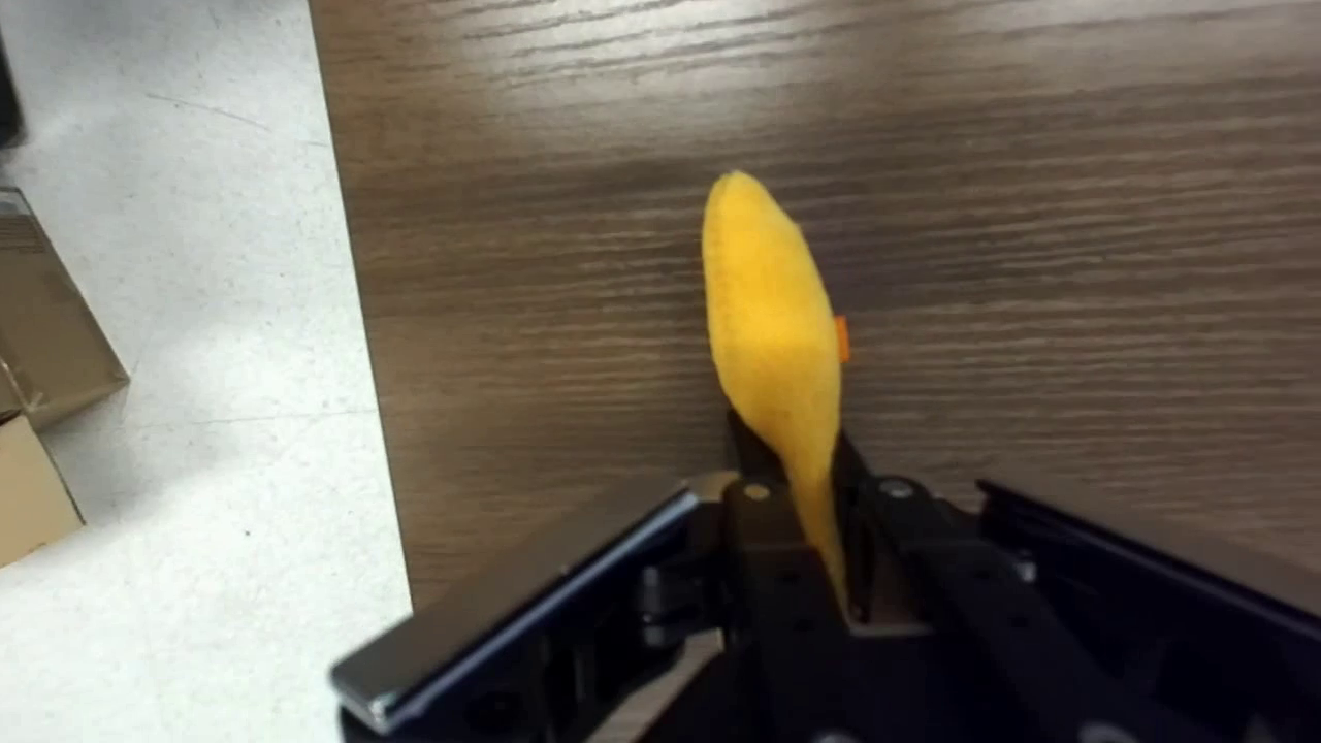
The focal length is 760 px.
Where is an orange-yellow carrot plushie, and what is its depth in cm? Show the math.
Position in the image: (768, 302)
Edge pixels: (728, 396), (840, 380)
Size in the image = sqrt((840 - 728)^2 + (396 - 380)^2) = 113 px
Real size ≈ 2.4 cm
Distance from the camera = focal length * real size / size in the image = 760 * 2.4 / 113 = 16.1 cm
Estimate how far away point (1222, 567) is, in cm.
10.4
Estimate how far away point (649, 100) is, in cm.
17.6
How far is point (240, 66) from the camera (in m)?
0.88
